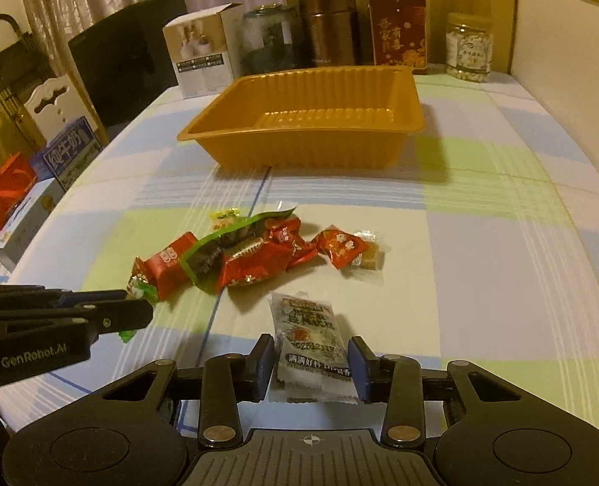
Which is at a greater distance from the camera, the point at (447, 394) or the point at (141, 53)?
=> point at (141, 53)
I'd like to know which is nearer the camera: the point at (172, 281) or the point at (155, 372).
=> point at (155, 372)
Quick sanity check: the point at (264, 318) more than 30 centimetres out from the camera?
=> No
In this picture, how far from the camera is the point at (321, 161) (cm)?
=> 34.2
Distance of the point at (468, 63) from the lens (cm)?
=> 47.5
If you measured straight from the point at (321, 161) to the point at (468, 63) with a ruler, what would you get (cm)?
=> 42.2
